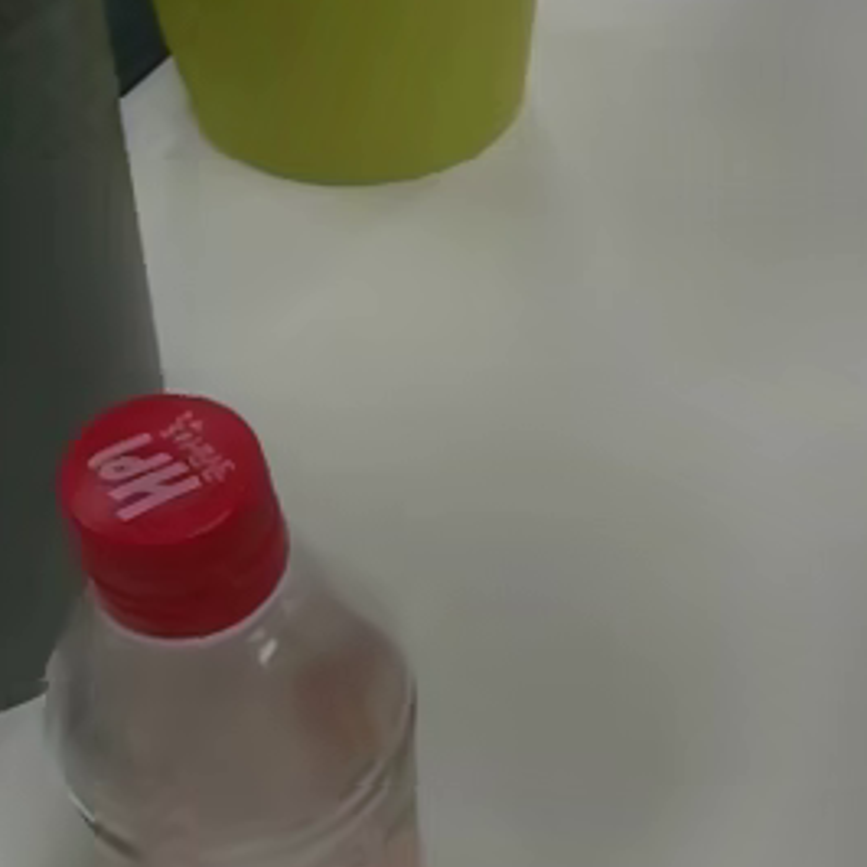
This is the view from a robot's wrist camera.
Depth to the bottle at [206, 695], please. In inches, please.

The camera is 8.1 inches from the bottle at [206, 695].

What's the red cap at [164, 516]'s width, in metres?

Looks like 0.029 metres.

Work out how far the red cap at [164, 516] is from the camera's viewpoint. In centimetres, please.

18.2 centimetres.

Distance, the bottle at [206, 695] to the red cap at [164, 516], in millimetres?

It's about 37 millimetres.

